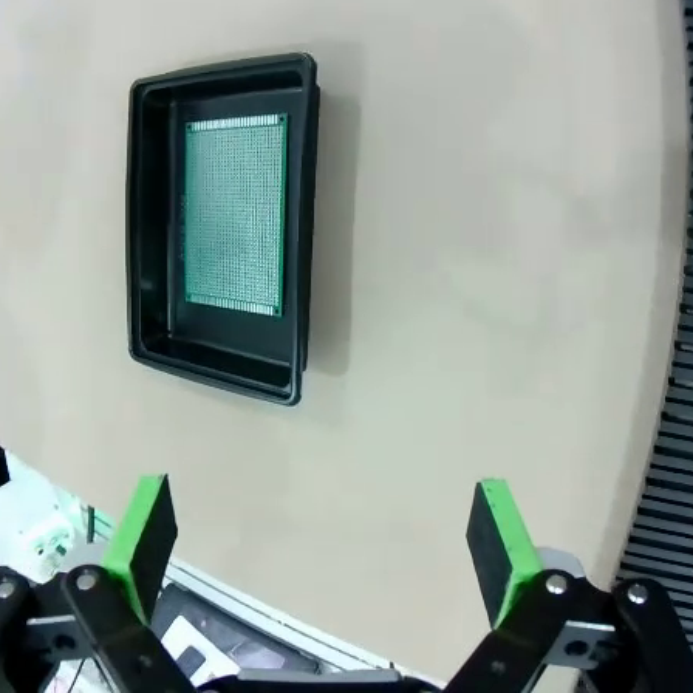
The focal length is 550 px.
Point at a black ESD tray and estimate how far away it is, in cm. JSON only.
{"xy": [249, 353], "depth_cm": 34.9}
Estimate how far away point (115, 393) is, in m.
0.440
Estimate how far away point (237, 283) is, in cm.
34.3
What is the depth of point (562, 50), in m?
0.216
